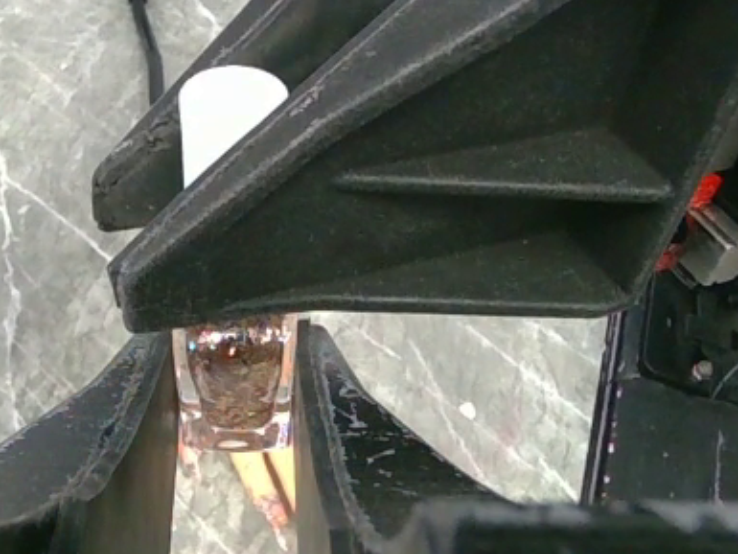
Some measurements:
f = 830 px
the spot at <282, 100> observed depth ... 11.7 cm
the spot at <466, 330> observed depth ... 53.9 cm
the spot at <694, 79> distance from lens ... 11.4 cm
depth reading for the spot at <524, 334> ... 54.4 cm
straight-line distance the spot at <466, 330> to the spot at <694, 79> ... 43.0 cm
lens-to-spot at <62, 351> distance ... 48.0 cm
